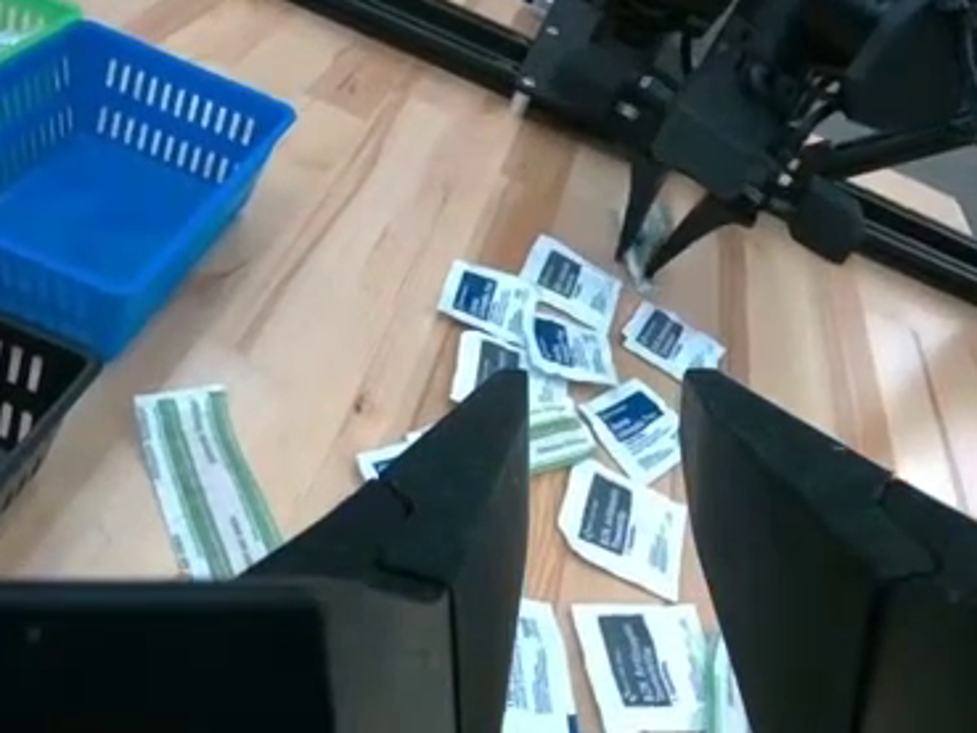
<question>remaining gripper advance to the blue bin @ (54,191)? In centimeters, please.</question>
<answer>27.9 centimeters</answer>
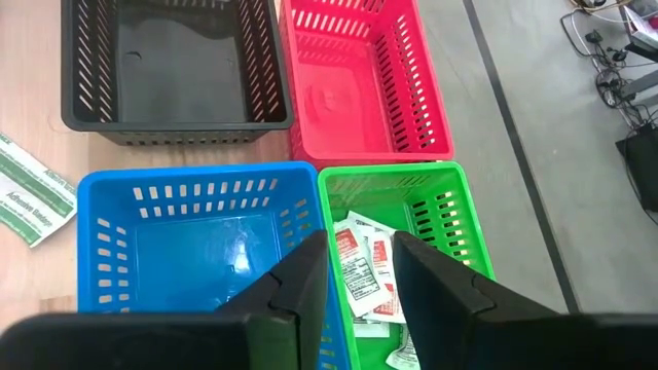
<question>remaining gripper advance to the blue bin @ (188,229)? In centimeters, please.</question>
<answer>8.9 centimeters</answer>
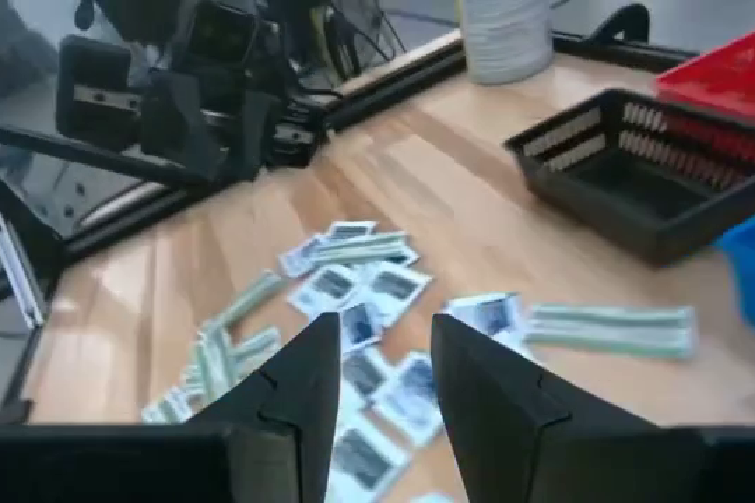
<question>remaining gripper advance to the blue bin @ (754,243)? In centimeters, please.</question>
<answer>12.6 centimeters</answer>
